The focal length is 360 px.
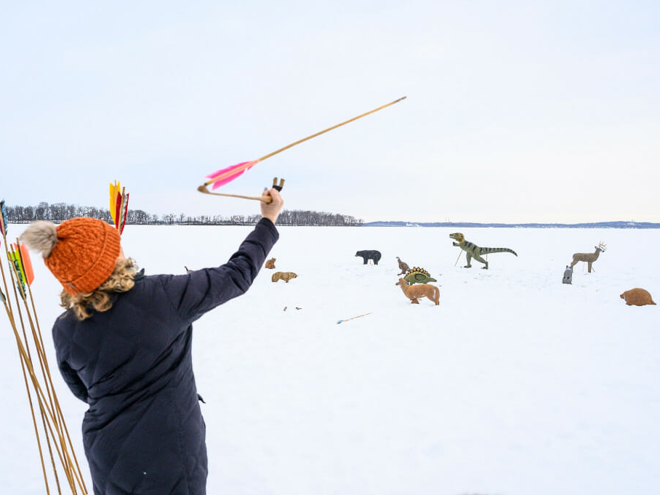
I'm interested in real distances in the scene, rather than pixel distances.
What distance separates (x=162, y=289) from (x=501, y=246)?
90.9 feet

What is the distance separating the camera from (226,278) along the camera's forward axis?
1240mm

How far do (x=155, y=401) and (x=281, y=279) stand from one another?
9158 millimetres

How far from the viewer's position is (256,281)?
1043 cm

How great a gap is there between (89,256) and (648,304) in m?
9.67

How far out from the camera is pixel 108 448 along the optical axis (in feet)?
4.13

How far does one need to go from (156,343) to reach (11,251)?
1609mm

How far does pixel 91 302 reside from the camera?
1136mm

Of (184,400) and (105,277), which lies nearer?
(105,277)

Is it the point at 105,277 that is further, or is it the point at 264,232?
the point at 264,232

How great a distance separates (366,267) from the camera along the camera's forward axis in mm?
12954

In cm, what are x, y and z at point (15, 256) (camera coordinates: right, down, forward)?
(-177, 5, 202)

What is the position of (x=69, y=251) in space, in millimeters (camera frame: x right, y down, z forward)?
(-810, 14, 1116)

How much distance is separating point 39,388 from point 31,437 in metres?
1.89

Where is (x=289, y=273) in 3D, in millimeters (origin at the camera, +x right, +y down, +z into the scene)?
(-1147, 742, 10211)

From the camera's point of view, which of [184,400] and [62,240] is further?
[184,400]

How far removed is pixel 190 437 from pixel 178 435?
6cm

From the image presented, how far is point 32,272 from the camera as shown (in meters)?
2.17

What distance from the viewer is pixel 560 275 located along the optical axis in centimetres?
1104

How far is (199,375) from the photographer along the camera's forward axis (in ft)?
14.4

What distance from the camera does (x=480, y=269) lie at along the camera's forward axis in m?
12.2
